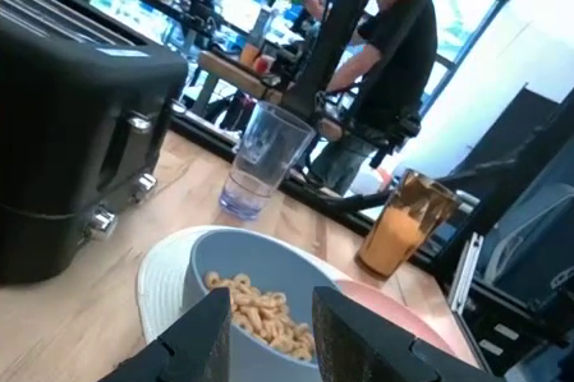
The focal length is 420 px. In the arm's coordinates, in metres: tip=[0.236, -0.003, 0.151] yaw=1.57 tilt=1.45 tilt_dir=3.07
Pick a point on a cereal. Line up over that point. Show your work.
Cereal: at (260, 308)
Going straight down, the gripper lands: below the image
Gap right in the image ≈ 0.074 m
Gap up in the image ≈ 0.176 m
Image right, in the arm's axes = (cos(yaw), sin(yaw)) = (cos(1.57), sin(1.57)) = (0.001, 1.000)
Image up, in the arm's axes = (-sin(yaw), cos(yaw)) = (-1.000, 0.001)
Move = gap right * image right + gap up * image up = 0.074 * (0.001, 1.000) + 0.176 * (-1.000, 0.001) = (-0.176, 0.074) m
Goal = tip + move = (0.236, -0.003) + (-0.176, 0.074) = (0.060, 0.071) m
Distance to move = sqrt((-0.176)^2 + 0.074^2) = 0.191 m
Lined up to begin with (within 0.02 m)? 0.191 >= 0.02, so no
